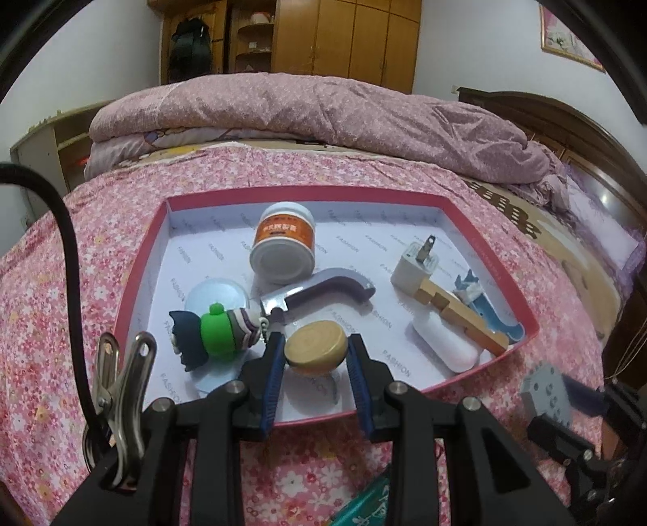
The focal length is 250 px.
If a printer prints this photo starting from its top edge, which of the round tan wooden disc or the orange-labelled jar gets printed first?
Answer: the orange-labelled jar
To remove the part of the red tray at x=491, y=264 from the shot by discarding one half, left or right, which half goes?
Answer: right
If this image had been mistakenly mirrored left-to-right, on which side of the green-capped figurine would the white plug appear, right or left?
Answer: left
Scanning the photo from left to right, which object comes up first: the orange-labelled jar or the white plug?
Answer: the orange-labelled jar
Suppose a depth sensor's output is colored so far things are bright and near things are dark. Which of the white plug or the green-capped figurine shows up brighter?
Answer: the white plug
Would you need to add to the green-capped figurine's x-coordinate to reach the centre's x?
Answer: yes
